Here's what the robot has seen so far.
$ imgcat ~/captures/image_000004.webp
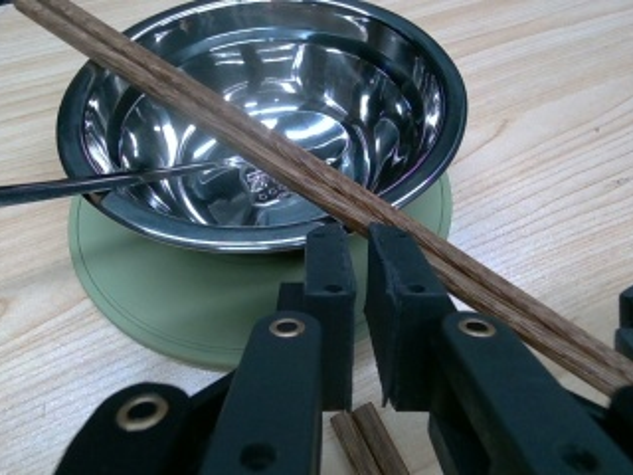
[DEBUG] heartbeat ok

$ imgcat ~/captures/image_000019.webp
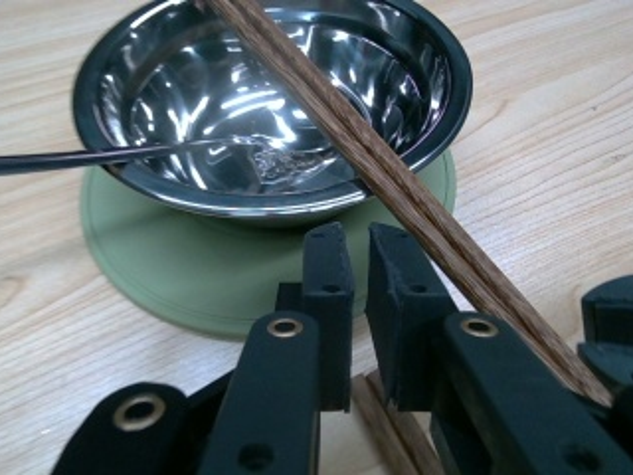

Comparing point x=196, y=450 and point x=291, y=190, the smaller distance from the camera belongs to point x=196, y=450.
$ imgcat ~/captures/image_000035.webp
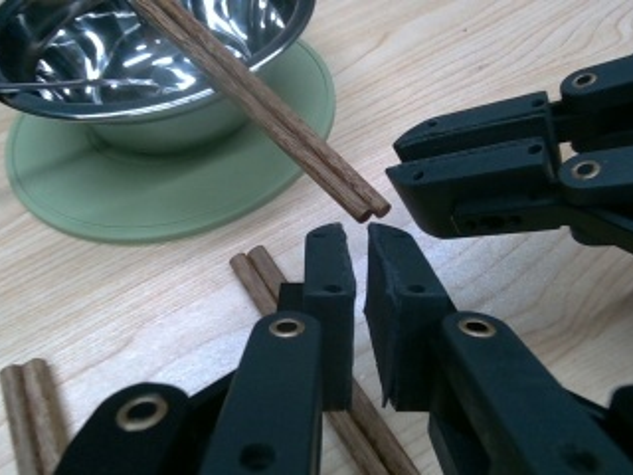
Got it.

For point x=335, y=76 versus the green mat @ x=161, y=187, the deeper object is point x=335, y=76.
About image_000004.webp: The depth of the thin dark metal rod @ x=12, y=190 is 4.1 inches.
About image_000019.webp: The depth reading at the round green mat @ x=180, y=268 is 6.3 inches.
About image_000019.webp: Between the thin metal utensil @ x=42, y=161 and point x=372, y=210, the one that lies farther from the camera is point x=372, y=210.
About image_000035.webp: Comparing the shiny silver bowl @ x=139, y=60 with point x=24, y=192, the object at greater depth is the shiny silver bowl @ x=139, y=60.
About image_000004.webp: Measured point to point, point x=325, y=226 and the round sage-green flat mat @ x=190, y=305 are 3.0 inches apart.
